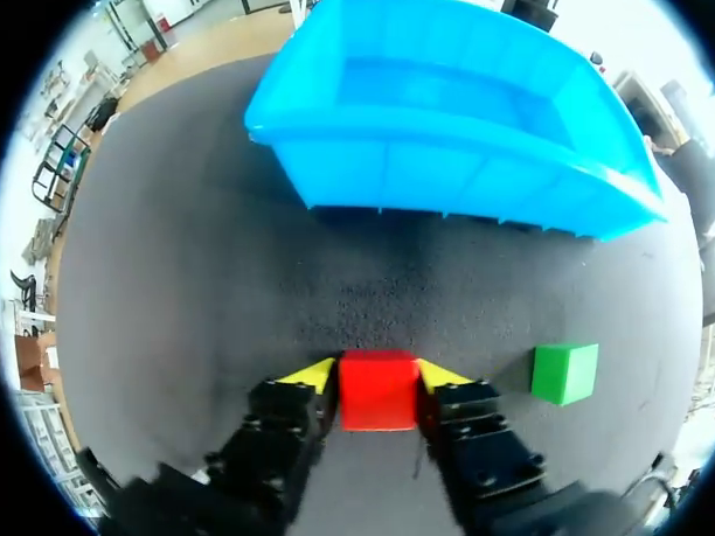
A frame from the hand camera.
the red cube near (x=377, y=395) depth from viewpoint	0.088 m
larger camera distance point (x=412, y=374) or point (x=210, y=119)	point (x=210, y=119)
lens-to-blue box near (x=457, y=124) distance	0.055 m
point (x=541, y=273) camera distance	0.115 m
lens-to-point (x=194, y=140) distance	0.149 m
estimated depth of point (x=571, y=248)	0.116 m
